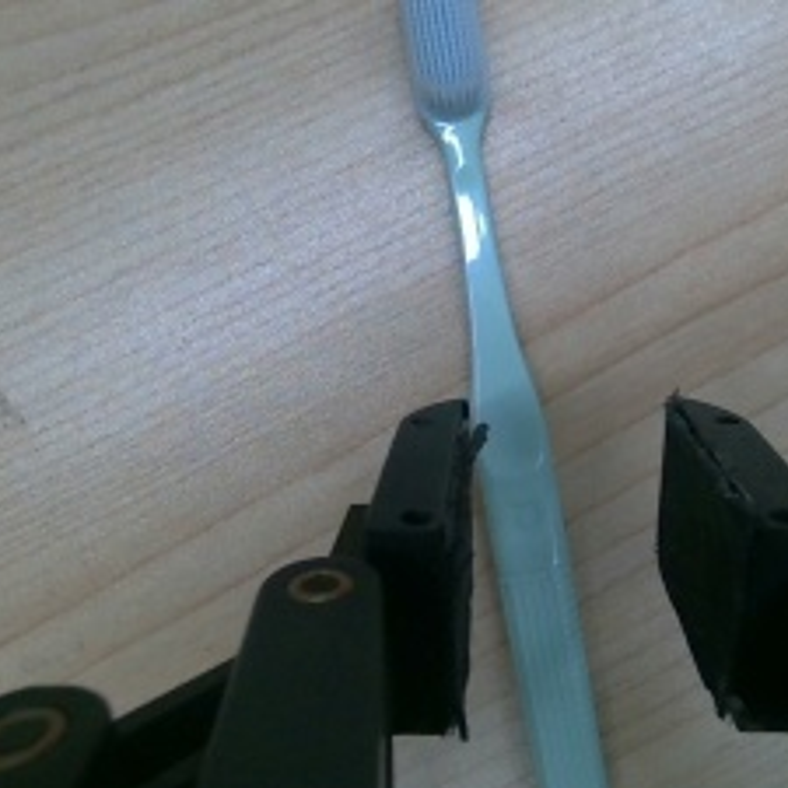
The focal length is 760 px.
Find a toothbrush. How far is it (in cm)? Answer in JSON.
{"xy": [569, 719], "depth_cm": 13.7}
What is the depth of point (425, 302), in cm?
13.0
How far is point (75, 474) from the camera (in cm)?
13.2
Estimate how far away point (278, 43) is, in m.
0.12
